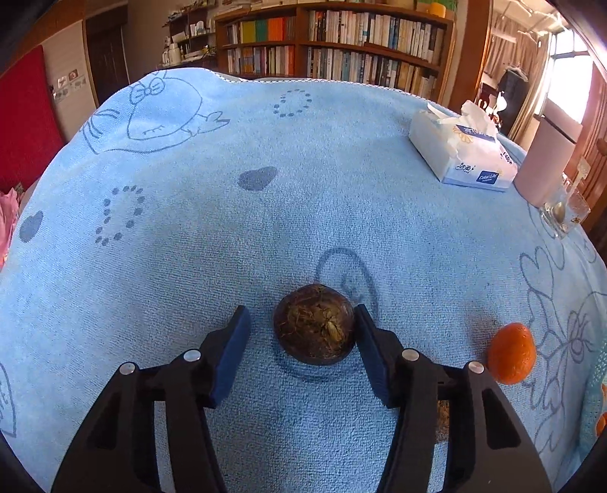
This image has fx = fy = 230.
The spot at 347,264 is 0 millimeters above the work surface.
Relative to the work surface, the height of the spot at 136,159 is 16 millimeters.
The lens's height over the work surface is 121 millimeters.
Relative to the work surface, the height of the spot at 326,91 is 16 millimeters.
